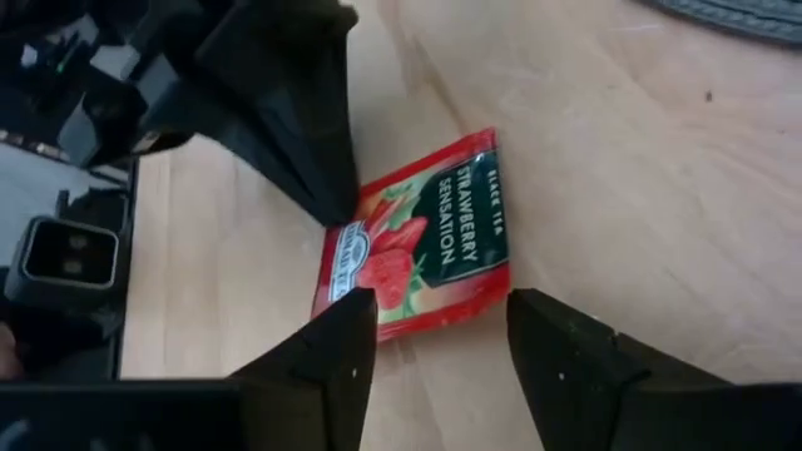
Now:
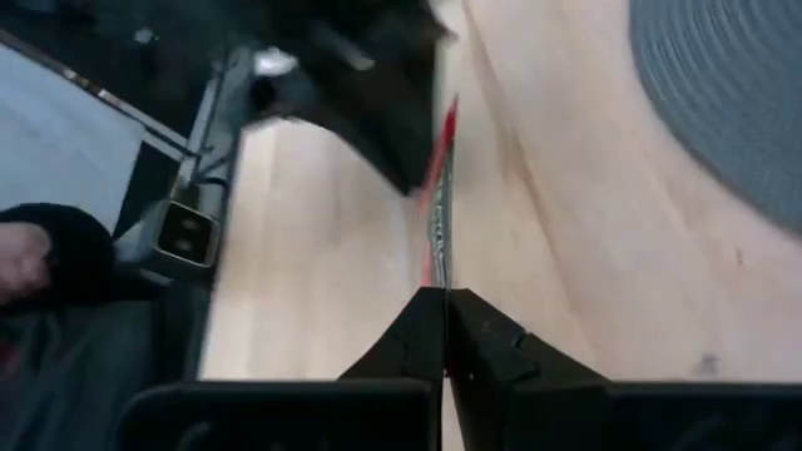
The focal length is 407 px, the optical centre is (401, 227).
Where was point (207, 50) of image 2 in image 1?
moved
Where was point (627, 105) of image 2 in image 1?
out of view
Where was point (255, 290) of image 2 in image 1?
[163, 302]
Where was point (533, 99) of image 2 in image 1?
out of view
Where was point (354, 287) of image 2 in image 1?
[263, 270]
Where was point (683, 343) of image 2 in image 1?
[659, 232]
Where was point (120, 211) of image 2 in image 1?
hidden
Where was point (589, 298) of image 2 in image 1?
[530, 207]
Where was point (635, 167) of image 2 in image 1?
[559, 33]
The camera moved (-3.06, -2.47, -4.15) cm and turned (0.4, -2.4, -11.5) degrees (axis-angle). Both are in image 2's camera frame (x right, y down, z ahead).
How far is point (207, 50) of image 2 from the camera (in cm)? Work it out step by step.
Same point in image 1: it moved, so can't triangulate
Depth ≈ 15.2 cm
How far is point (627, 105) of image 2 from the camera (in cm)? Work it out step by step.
Same point in image 1: out of view, so can't triangulate
Depth ≈ 18.4 cm
